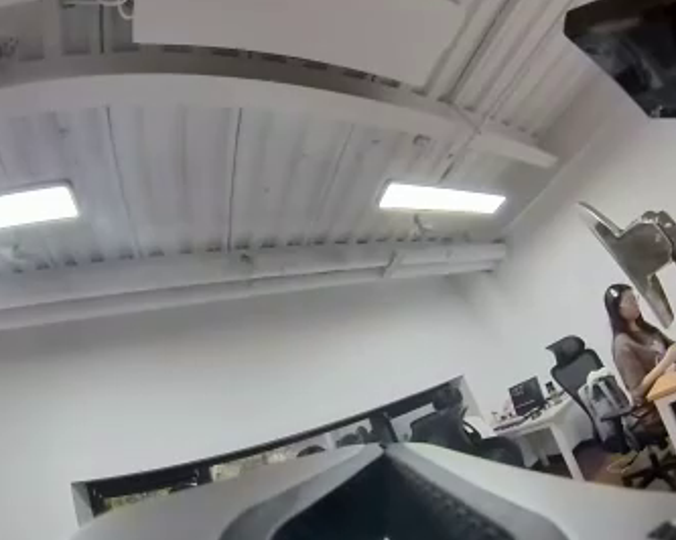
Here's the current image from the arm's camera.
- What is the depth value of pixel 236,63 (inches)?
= 48
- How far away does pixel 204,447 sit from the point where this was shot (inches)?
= 70
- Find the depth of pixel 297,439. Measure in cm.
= 206
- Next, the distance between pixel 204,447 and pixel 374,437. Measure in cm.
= 134
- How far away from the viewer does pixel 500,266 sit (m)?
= 2.95
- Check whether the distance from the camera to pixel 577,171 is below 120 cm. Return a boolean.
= false
